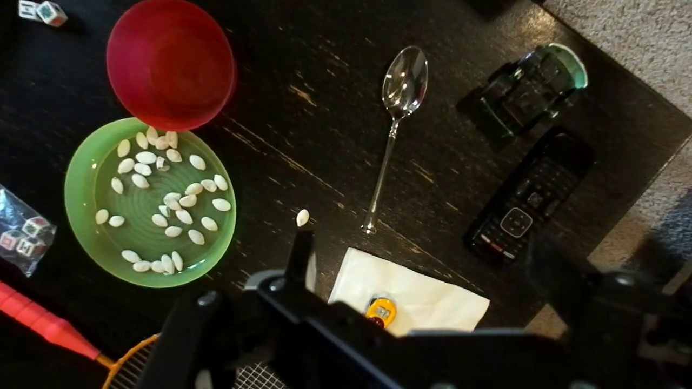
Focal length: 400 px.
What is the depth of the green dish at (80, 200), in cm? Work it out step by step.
Real size ≈ 18.6 cm
Opposite edges: (64, 183), (234, 227)
Apparent size = √((234 - 64)² + (227 - 183)²) = 176 px
Depth = focal length × real size / apparent size = 400 × 18.6 / 176 = 42.3 cm
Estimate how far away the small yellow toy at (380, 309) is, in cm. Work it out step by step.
Real size ≈ 3.2 cm
Opposite edges: (370, 303), (394, 318)
Apparent size = √((394 - 370)² + (318 - 303)²) = 28 px
Depth = focal length × real size / apparent size = 400 × 3.2 / 28 = 45.7 cm
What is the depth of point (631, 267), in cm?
81.9
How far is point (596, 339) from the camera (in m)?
0.084
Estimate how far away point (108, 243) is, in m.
0.449
